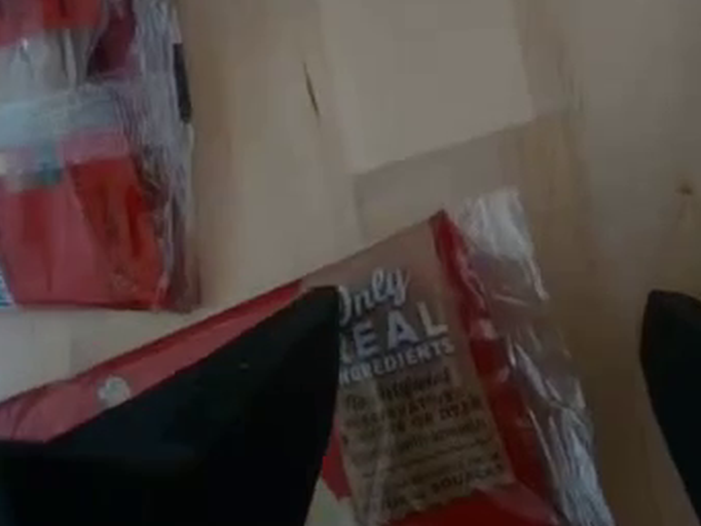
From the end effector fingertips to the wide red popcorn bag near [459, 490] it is 2.7 cm.
